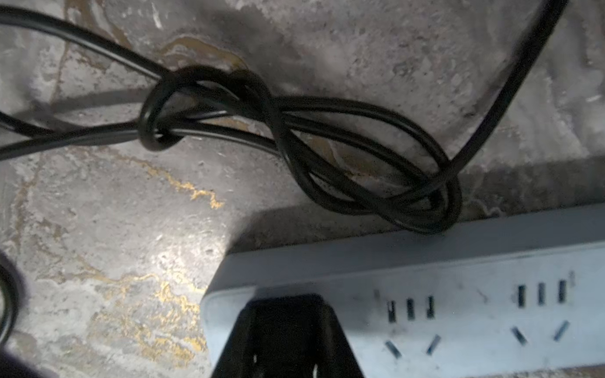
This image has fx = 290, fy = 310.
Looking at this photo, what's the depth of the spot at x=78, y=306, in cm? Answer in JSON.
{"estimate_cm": 12.6}

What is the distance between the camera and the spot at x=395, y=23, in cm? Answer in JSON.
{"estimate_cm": 9.6}

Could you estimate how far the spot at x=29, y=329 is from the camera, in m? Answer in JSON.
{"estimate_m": 0.129}

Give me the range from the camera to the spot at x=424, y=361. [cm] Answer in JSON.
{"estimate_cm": 10.2}

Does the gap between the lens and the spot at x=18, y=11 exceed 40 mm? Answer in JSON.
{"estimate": true}

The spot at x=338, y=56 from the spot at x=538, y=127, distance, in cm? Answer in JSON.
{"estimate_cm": 7.7}

